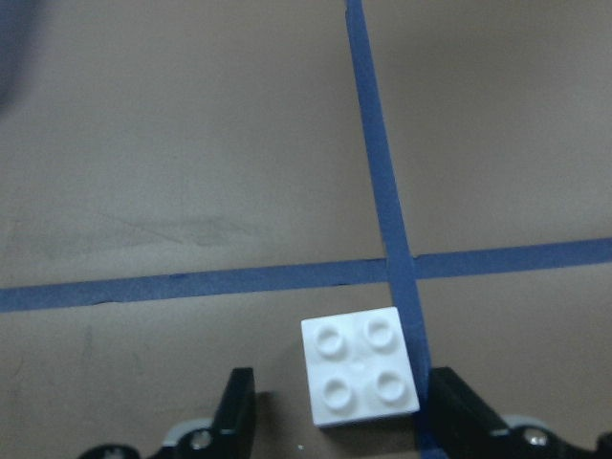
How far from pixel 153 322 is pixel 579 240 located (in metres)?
0.168

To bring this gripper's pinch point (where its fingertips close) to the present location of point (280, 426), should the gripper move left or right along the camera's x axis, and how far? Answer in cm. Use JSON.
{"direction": "left", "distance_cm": 2.1}

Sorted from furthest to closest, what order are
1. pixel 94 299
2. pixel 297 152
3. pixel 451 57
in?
pixel 451 57, pixel 297 152, pixel 94 299

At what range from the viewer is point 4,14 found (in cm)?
25.8

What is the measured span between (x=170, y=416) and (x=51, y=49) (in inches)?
8.18

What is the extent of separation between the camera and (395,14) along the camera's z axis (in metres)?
0.239

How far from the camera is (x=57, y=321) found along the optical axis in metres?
0.171

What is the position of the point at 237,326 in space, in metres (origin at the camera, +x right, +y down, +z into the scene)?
(-0.026, 0.036, 0.166)

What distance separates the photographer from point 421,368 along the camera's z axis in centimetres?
15.5

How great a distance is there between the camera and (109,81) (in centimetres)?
22.8

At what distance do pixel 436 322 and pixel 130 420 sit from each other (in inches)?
4.45

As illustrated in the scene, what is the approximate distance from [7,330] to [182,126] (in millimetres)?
112

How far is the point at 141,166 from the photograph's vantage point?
0.202 metres

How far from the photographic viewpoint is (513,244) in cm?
17.5

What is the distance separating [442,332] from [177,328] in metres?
0.098

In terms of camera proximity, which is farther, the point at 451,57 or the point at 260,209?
the point at 451,57

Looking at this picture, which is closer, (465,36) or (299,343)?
(299,343)

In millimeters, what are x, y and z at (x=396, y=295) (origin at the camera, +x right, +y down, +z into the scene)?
(33, 25, 168)

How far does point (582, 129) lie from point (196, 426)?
0.660ft

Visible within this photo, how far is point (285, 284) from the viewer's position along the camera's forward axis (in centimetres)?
17.3

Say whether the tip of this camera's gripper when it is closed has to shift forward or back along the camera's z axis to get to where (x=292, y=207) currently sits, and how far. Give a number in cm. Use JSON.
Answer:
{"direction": "forward", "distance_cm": 2.8}

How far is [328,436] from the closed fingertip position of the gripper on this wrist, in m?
0.018

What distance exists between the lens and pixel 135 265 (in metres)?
0.180

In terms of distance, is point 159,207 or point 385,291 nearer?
point 385,291

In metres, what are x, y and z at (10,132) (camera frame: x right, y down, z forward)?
(-0.145, -0.047, 0.216)

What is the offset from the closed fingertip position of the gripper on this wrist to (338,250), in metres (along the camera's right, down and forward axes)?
(0.000, -0.049, 0.018)

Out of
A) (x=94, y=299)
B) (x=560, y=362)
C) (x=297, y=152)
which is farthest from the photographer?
(x=297, y=152)
